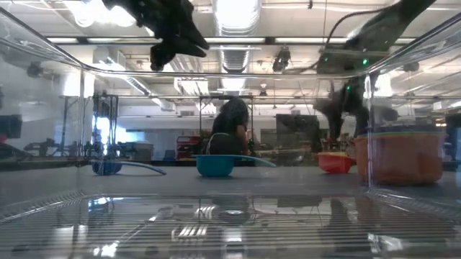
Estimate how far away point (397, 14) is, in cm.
47.2
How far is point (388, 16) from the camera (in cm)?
47.6
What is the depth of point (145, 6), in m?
0.44
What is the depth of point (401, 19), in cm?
46.5
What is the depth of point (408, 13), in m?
0.47
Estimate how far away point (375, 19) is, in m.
0.49
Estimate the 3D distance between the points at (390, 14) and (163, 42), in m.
0.46
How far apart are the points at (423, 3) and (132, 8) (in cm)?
56.2
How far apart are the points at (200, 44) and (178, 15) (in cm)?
6.4
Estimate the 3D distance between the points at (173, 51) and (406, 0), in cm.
47.7
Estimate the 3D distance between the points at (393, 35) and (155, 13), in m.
0.49
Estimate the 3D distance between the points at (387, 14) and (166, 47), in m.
0.46
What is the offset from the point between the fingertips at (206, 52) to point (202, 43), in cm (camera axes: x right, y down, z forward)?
-0.7, -1.1, -1.7
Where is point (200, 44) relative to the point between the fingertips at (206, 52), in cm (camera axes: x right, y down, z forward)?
-0.9, -0.8, -1.8
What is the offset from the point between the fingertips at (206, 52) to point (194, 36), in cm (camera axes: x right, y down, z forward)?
-2.1, -2.2, -2.5
